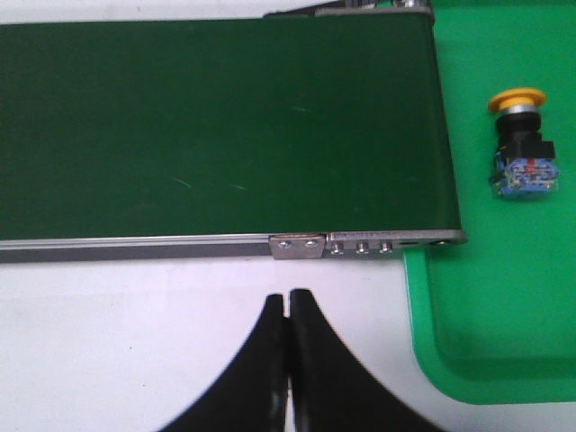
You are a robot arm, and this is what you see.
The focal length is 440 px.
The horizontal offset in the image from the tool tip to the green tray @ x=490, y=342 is 13.5cm right.
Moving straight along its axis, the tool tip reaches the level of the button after 20.5cm.
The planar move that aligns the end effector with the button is 15.8cm right and 0.2cm up.
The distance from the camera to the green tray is 30.2cm.
